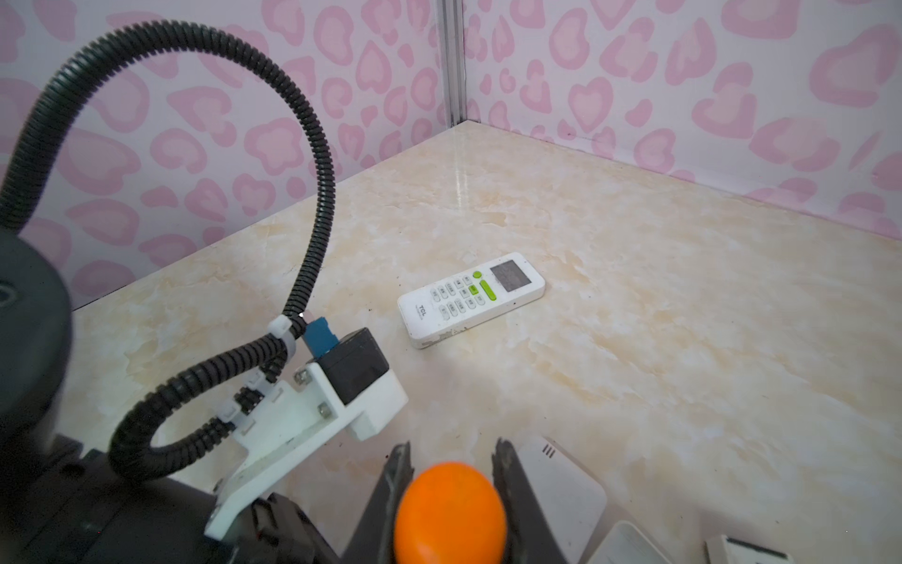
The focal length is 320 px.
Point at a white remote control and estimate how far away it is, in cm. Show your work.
Location: (449, 306)
Opposite edges: (405, 325), (534, 269)
Span in pixels = √((534 - 405)² + (325 - 269)²) = 141 px
Real span ≈ 13.9 cm
Distance from the camera = focal length · real span / span in pixels = 320 · 13.9 / 141 = 31.5 cm
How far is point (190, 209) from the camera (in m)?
0.471
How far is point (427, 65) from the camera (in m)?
0.628
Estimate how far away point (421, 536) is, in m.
0.061
